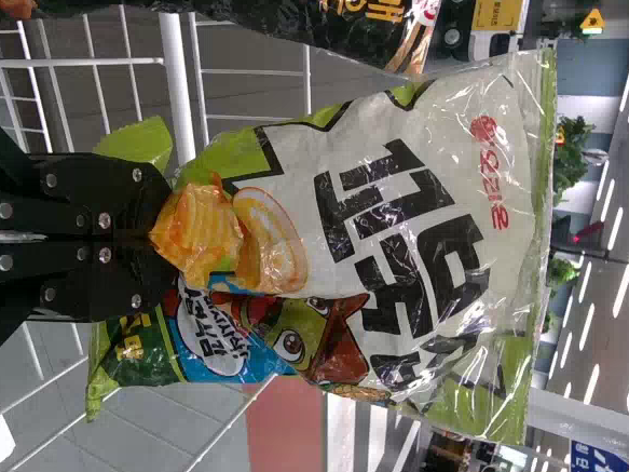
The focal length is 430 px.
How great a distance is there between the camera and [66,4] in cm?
18.2

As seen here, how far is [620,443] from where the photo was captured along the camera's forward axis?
0.700ft

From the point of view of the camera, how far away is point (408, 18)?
0.620 ft

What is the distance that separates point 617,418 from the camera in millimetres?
222

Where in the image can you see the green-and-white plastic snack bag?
[446,139]

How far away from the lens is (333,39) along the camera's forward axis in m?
0.20

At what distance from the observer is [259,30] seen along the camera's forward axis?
0.673 feet
